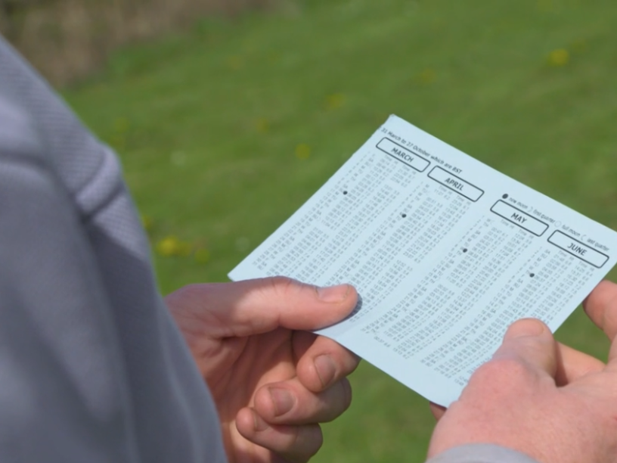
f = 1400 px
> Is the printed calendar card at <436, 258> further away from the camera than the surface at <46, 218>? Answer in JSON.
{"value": true}
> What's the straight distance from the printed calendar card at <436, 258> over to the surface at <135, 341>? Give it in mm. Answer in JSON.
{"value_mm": 215}
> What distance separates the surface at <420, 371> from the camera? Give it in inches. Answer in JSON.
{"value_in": 20.7}
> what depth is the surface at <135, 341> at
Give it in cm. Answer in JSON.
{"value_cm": 36.5}
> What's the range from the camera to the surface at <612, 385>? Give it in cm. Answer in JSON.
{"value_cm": 48.1}
